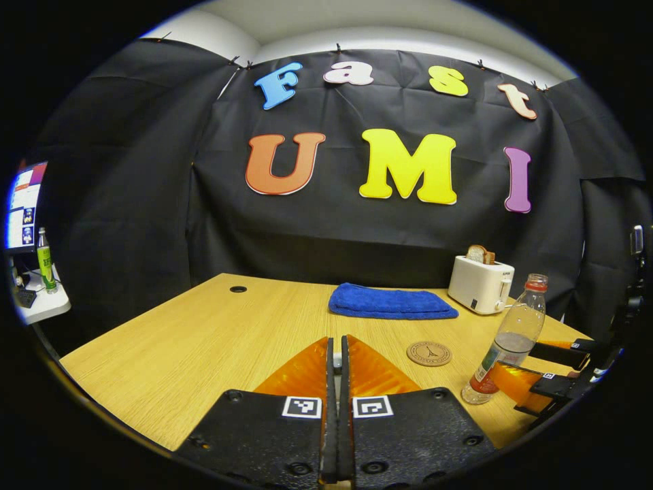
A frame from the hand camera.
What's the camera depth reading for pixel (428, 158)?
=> 59.5 centimetres.
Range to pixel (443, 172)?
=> 59.1 centimetres.
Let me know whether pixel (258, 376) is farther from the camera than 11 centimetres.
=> Yes.
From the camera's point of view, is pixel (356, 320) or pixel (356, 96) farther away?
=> Pixel (356, 96).
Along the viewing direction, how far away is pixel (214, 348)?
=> 28.8 centimetres.
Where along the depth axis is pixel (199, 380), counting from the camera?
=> 19.8 centimetres.
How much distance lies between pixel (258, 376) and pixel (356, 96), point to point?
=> 95.3 centimetres.
